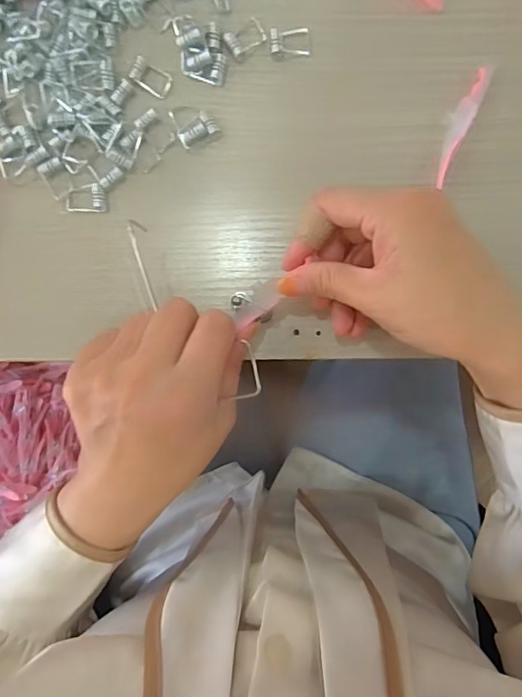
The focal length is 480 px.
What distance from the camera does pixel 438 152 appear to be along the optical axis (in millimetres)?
281

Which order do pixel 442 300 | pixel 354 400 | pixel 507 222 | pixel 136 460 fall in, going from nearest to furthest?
pixel 442 300 → pixel 136 460 → pixel 507 222 → pixel 354 400

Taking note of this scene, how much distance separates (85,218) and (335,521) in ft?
0.862

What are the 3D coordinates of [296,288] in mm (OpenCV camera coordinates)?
(20, -31, 256)

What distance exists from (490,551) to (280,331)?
7.81 inches

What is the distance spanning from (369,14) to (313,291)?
17.4 cm

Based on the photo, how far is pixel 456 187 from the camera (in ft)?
0.954

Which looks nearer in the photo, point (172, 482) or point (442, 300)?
point (442, 300)

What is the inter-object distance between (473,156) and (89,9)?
23.3cm

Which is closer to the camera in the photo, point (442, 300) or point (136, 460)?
point (442, 300)

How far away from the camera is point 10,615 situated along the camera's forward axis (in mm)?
278

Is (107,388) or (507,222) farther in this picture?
(507,222)

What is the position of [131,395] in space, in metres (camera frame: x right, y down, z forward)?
(-0.061, 0.024, 0.235)

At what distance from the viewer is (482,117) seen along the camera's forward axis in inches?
11.19

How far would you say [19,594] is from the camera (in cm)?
27.6

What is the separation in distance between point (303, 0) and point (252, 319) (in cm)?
19.0

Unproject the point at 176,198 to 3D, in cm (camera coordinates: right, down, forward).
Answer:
(-4.9, -8.8, 30.0)

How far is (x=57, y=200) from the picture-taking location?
11.83 inches

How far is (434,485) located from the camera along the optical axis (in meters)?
0.460

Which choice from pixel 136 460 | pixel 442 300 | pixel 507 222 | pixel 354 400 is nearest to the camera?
pixel 442 300

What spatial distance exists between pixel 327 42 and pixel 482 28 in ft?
0.297

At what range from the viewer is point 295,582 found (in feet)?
0.875

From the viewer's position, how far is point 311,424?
50.6cm
